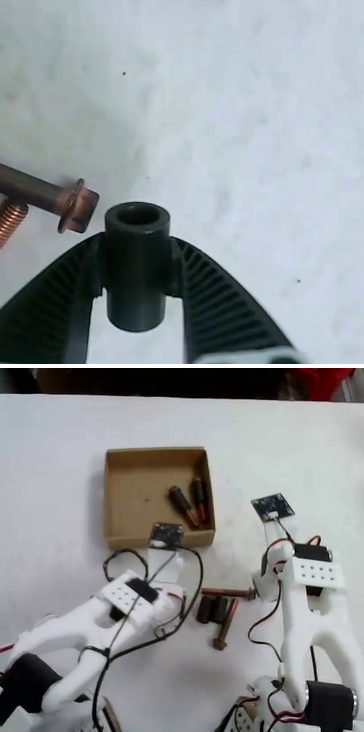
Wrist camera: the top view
For the black sleeve located at 137,266, is its width over 0.01 m? (yes/no)
yes
Give me a length estimate for the black sleeve located at 137,266. I need it in m.
roughly 0.040 m
